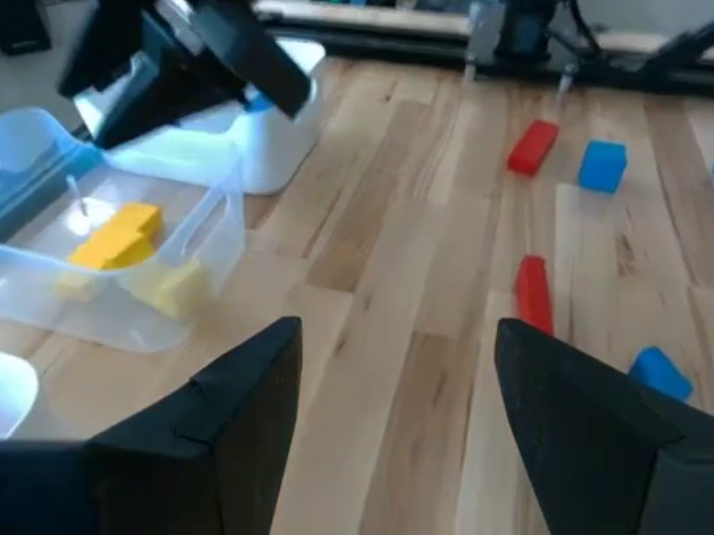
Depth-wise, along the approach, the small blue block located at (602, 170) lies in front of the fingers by 0.330m.
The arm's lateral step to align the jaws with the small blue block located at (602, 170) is 0.190m right.
